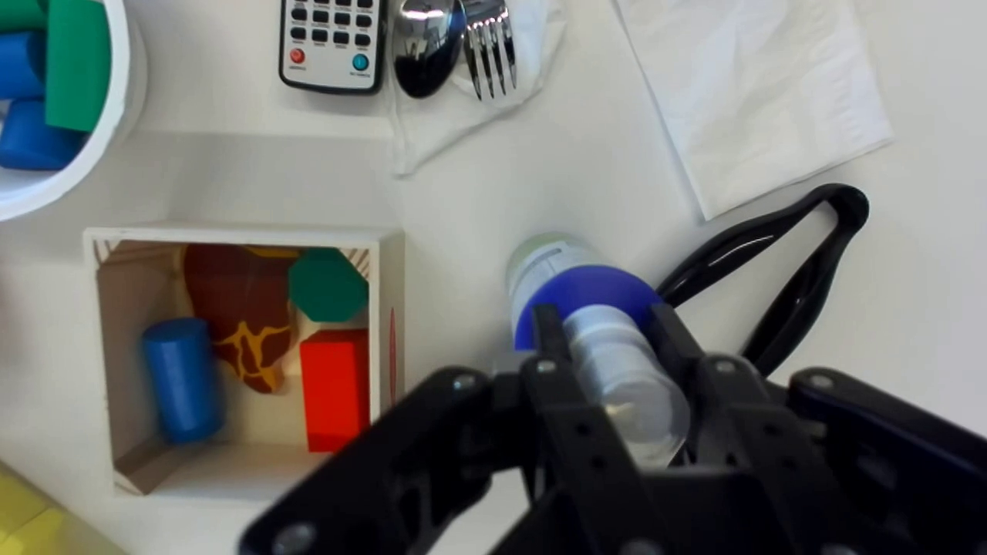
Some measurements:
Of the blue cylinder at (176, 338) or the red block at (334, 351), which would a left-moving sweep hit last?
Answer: The blue cylinder
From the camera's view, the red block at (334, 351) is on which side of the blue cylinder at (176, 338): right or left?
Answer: Right
